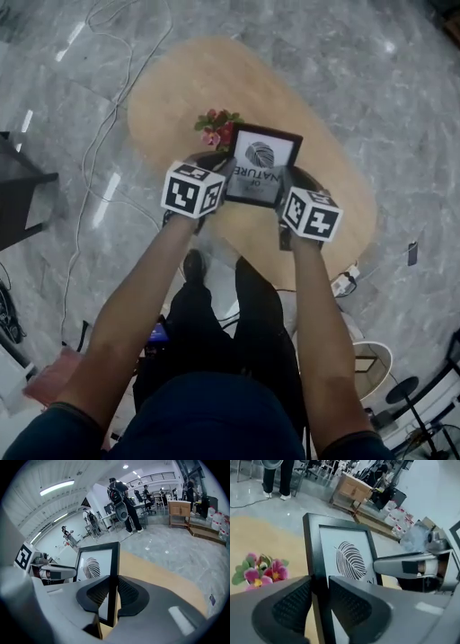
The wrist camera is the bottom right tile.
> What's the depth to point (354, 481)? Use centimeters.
Point (354, 481) sits about 168.3 cm away.
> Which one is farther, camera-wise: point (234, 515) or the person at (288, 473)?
I think the person at (288, 473).
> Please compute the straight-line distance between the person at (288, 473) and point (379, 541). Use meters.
I'd say 2.158 m.
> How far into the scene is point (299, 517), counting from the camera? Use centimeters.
130.3 cm from the camera.
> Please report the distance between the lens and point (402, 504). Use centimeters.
Close to 341.9 cm.
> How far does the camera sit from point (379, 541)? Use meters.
I'd estimate 2.207 m.
